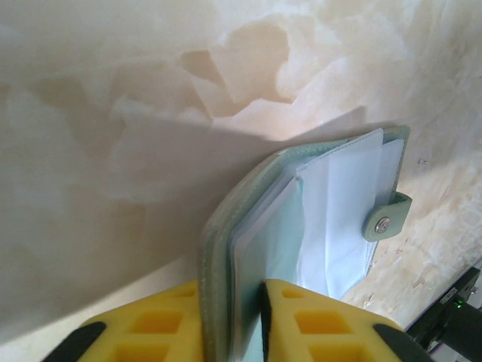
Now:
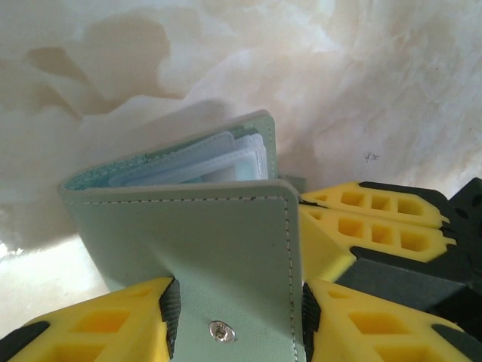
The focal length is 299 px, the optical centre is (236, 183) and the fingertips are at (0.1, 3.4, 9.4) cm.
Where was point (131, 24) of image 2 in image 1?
[263, 30]
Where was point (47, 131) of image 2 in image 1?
[184, 132]
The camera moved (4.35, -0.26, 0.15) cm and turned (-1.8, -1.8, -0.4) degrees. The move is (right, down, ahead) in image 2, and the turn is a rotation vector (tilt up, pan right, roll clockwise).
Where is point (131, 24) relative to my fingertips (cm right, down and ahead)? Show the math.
Match in image 1: (263, 30)
Lens distortion: small
Corrected for the turn = (263, 30) rotated by (1.8, 1.8, 0.4) degrees = (274, 18)
Disparity in x = 274 − 131 = 143 px
Pixels from centre = 274 − 236 = 38 px
Depth = (focal length × move right − pixels from centre × move ahead) / disparity = (299 × 4.35 − 38 × 0.15) / 143 = (1300.65 − 5.7) / 143 = 1294.95 / 143 = 9.1 cm
Right of the camera = (x − centre x) × depth / focal length = (131 − 236) × 9.1 / 299 = -3.2 cm
Down from the camera = (y − centre y) × depth / focal length = (24 − 183) × 9.1 / 299 = -4.8 cm
Offset = (right, down, depth) − fingertips = (-3.2, -4.8, 9.1) − (0.1, 3.4, 9.4) = (-3.3, -8.2, -0.3) cm
Between the fingers? no
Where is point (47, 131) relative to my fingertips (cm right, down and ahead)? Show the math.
Match in image 1: (184, 132)
Lens distortion: small
Corrected for the turn = (184, 132) rotated by (1.8, 1.8, 0.4) degrees = (194, 122)
Disparity in x = 194 − 47 = 147 px
Pixels from centre = 194 − 236 = -42 px
Depth = (focal length × move right − pixels from centre × move ahead) / disparity = (299 × 4.35 − (-42) × 0.15) / 147 = (1300.65 − (-6.3)) / 147 = 1306.95 / 147 = 8.9 cm
Right of the camera = (x − centre x) × depth / focal length = (47 − 236) × 8.9 / 299 = -5.6 cm
Down from the camera = (y − centre y) × depth / focal length = (131 − 183) × 8.9 / 299 = -1.5 cm
Offset = (right, down, depth) − fingertips = (-5.6, -1.5, 8.9) − (0.1, 3.4, 9.4) = (-5.7, -4.9, -0.5) cm
Between the fingers? no
